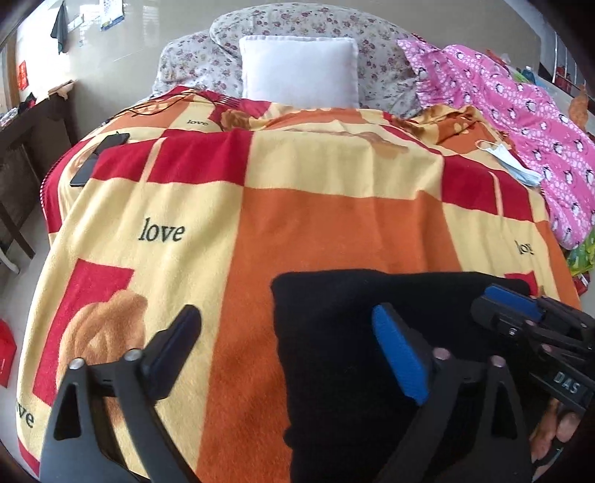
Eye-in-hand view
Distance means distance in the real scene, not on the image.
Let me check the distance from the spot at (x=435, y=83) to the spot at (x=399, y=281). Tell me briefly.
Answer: Roughly 38.1 inches in a straight line.
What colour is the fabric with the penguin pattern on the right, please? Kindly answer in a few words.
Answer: Pink
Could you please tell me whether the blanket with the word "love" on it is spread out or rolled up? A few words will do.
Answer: Spread out
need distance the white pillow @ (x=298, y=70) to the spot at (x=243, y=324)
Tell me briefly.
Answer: That's roughly 28.4 inches.
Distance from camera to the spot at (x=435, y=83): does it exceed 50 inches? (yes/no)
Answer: no
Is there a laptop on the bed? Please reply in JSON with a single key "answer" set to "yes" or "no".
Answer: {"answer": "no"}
